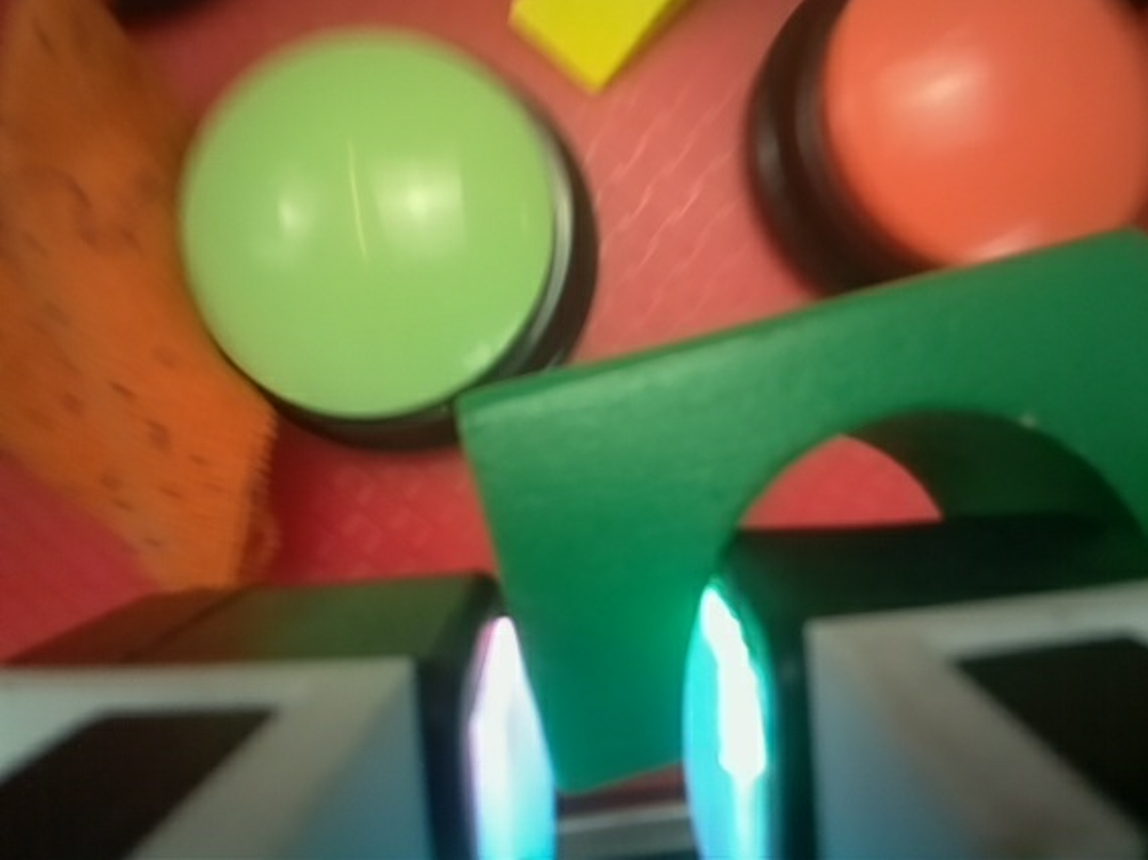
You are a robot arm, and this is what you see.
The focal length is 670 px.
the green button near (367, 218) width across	7 cm
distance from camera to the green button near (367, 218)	12 cm
